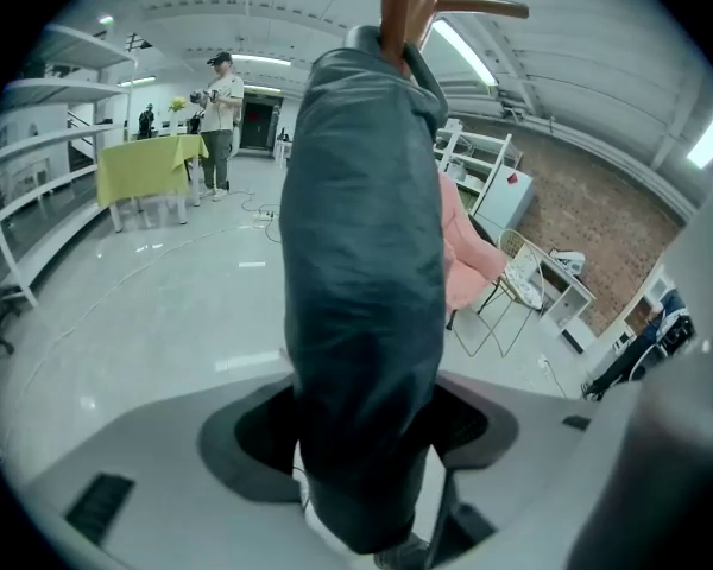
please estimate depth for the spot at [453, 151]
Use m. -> 2.526 meters
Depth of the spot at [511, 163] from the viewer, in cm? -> 188.5 centimeters
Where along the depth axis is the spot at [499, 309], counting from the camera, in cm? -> 147.6 centimeters
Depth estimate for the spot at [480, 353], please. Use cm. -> 98.8 centimeters
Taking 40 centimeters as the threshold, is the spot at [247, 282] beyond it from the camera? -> yes
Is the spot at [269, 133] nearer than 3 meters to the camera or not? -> no
